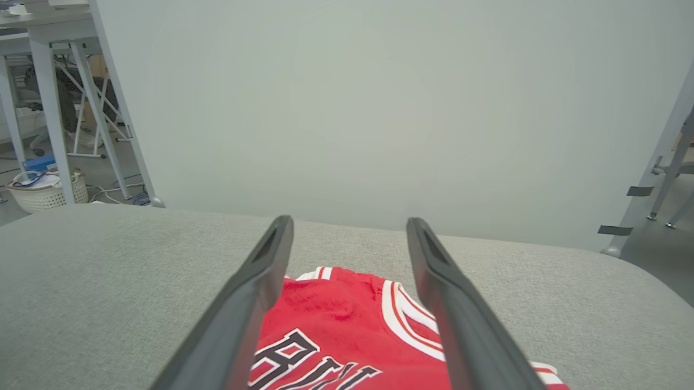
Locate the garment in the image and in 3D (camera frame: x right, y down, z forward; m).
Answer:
(341, 339), at (-0.004, 0.114, 0.222)

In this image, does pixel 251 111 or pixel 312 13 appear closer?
pixel 312 13

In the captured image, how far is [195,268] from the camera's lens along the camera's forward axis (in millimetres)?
344

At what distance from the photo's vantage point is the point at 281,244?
3.75 inches

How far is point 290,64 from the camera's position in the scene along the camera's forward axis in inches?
23.06

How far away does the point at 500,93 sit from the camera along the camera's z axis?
0.536 metres

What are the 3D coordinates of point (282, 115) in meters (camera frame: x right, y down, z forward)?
(-0.144, -0.177, 0.637)

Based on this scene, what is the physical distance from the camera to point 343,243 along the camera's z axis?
0.411 metres

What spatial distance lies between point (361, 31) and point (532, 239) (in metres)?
0.578

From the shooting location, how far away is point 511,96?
534 millimetres

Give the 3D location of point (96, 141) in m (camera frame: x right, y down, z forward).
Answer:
(-1.948, -0.420, 2.124)

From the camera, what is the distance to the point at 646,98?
1.609ft

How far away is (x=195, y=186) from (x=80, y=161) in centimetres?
196.7

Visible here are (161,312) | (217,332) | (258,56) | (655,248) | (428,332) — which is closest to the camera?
(217,332)

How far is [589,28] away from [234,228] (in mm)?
667

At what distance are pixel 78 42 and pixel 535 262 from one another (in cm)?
176.9

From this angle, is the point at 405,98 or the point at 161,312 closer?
the point at 161,312

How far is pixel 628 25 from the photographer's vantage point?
451 millimetres
